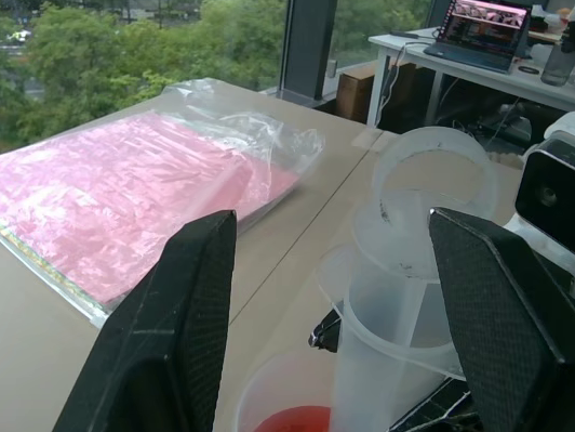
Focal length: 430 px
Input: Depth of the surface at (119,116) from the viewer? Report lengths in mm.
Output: 626 millimetres
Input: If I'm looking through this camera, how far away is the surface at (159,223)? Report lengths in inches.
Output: 16.5 inches
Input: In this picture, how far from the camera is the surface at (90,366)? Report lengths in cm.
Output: 6.3 centimetres
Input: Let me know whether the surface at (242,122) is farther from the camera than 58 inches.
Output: nope
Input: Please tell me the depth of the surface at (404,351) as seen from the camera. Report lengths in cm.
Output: 13.2 centimetres
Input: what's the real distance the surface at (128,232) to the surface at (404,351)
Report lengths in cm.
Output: 33.0 centimetres
